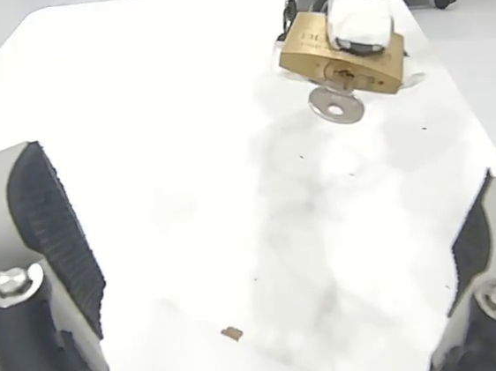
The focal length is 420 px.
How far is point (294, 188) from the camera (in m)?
0.370
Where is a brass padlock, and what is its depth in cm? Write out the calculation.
Pixel: (309, 54)
Edge pixels: (285, 39), (402, 70)
Size in pixels = √((402 − 285)² + (70 − 39)²) = 121 px
True size ≈ 4.4 cm
Distance from the camera = focal length × true size ÷ size in pixels = 420 × 4.4 ÷ 121 = 15.3 cm
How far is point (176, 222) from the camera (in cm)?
35.0
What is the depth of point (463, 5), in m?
1.914
